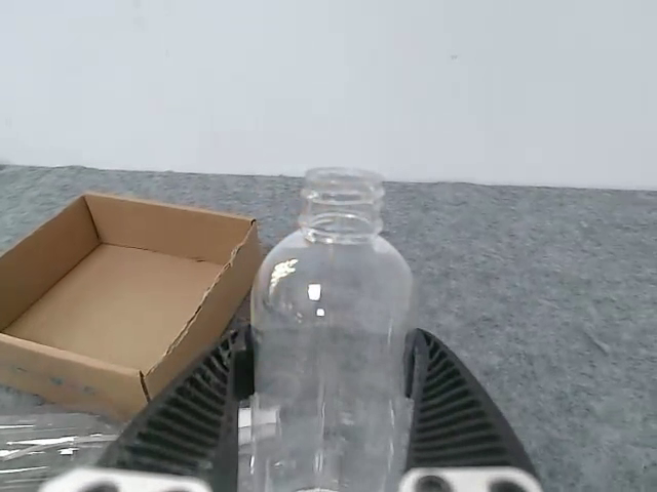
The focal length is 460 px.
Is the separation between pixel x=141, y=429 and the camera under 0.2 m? yes
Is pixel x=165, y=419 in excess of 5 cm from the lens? yes
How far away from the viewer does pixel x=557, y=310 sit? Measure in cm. From where the picture was taken, pixel x=557, y=310 is about 37.2 cm away.
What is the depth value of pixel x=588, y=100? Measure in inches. Along the camera's viewing axis, pixel x=588, y=100 is 17.9 in out.
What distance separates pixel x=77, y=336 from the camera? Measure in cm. The depth of pixel x=77, y=336 is 35.1 cm.
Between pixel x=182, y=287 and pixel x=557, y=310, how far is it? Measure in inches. Pixel x=557, y=310 and pixel x=182, y=287 are 12.1 in apart.
